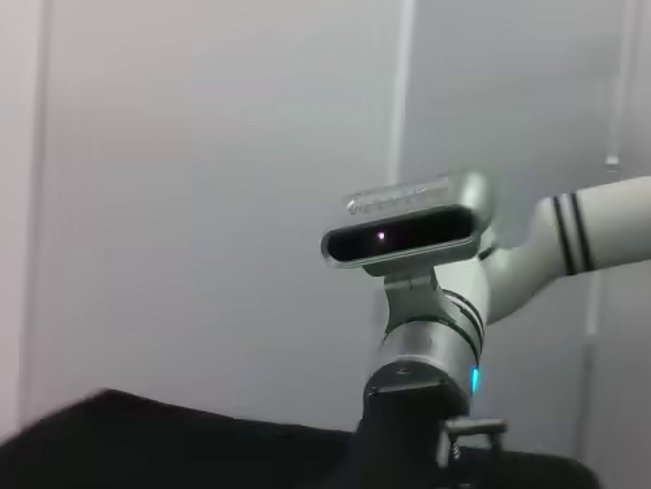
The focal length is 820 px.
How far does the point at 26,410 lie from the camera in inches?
33.70

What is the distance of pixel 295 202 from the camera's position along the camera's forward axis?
0.880 metres

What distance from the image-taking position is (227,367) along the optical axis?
888 mm

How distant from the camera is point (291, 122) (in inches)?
34.35

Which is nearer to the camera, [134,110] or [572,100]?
[134,110]

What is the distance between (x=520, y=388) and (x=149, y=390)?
27.60 inches

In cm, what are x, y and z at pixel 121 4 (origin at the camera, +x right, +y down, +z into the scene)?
(-20.7, -24.4, 84.0)

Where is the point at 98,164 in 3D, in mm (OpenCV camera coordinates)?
(-233, -82, 852)

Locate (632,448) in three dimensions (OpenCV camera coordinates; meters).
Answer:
(0.505, 0.334, 1.345)

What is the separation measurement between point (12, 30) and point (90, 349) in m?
0.327

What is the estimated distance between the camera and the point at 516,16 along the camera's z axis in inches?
51.03

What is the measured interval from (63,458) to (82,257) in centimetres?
20.4

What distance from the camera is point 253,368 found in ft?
2.926

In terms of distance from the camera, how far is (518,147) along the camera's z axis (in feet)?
4.332

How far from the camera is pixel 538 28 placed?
1305 mm

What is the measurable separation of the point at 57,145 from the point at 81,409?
0.912ft

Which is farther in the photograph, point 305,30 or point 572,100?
point 572,100

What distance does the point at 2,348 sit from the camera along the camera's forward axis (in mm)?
812

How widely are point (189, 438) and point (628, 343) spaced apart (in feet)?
2.659

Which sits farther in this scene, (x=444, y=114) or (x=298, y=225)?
(x=444, y=114)

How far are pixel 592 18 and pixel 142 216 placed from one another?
0.847 meters
